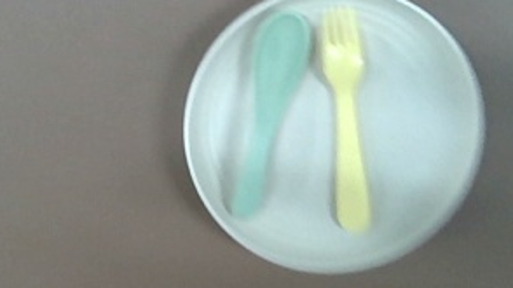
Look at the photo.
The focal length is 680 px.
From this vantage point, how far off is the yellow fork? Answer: 459 mm
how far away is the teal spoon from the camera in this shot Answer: 458 mm
